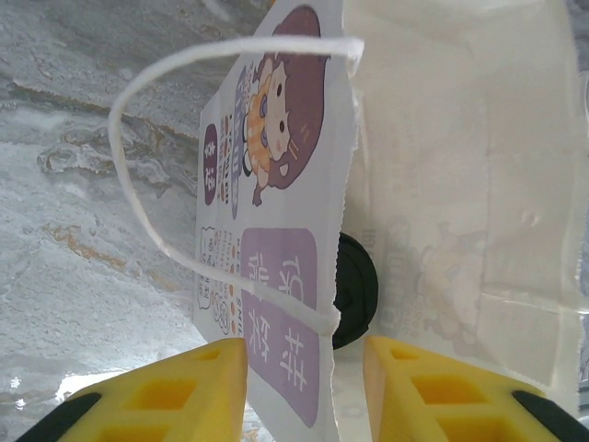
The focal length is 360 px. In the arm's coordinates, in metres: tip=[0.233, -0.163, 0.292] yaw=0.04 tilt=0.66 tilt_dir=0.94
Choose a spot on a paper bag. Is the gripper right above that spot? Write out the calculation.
Paper bag: at (458, 108)
Going straight down, the gripper lands at: (178, 274)
Offset right in the image: about 0.136 m
Offset up in the image: about 0.110 m
Image right, in the arm's axes = (cos(yaw), sin(yaw)) = (cos(0.04), sin(0.04)) = (0.999, 0.040)
Image up, in the arm's axes = (-sin(yaw), cos(yaw)) = (-0.040, 0.999)
Move = offset right * image right + offset up * image up = 0.136 * (0.999, 0.040) + 0.110 * (-0.040, 0.999) = (0.131, 0.115) m
Target = tip + move = (0.233, -0.163) + (0.131, 0.115) = (0.364, -0.048) m
Length of the move = sqrt(0.131^2 + 0.115^2) = 0.174 m
Lined up (within 0.02 m)? 0.174 >= 0.02, so no
